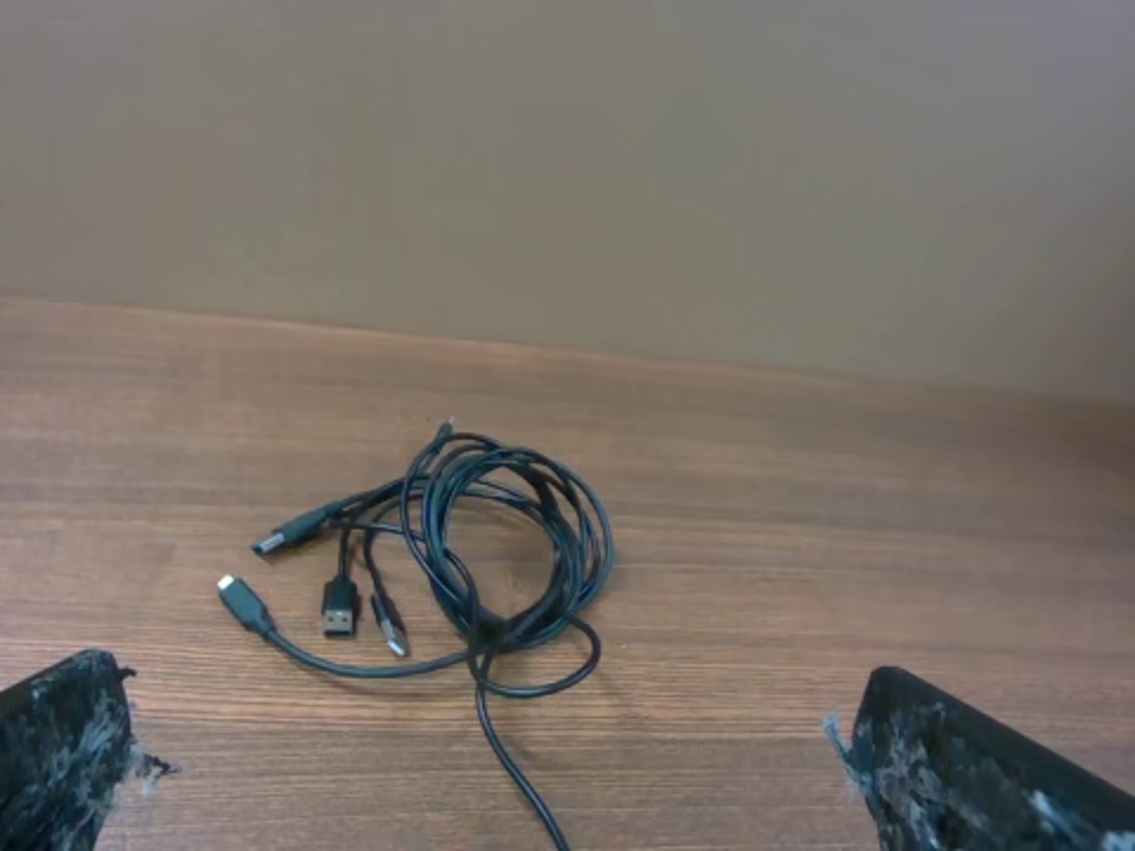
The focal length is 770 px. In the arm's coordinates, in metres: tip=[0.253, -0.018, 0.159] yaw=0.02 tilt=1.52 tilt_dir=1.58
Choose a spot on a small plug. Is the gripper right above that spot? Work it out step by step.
Small plug: at (341, 592)
Going straight down, the gripper lands: below the image
Error right in the image ≈ -0.049 m
Error up in the image ≈ 0.197 m
Image right, in the arm's axes = (cos(yaw), sin(yaw)) = (cos(0.02), sin(0.02)) = (1.000, 0.020)
Image up, in the arm's axes = (-sin(yaw), cos(yaw)) = (-0.020, 1.000)
Move = error right × image right + error up × image up = -0.049 × (1.000, 0.020) + 0.197 × (-0.020, 1.000) = (-0.053, 0.196) m
Target = tip + move = (0.253, -0.018) + (-0.053, 0.196) = (0.200, 0.178) m
Distance to move = √((-0.053)² + 0.196²) = 0.203 m
Lined up (within 0.02 m)? 0.203 ≥ 0.02, so no
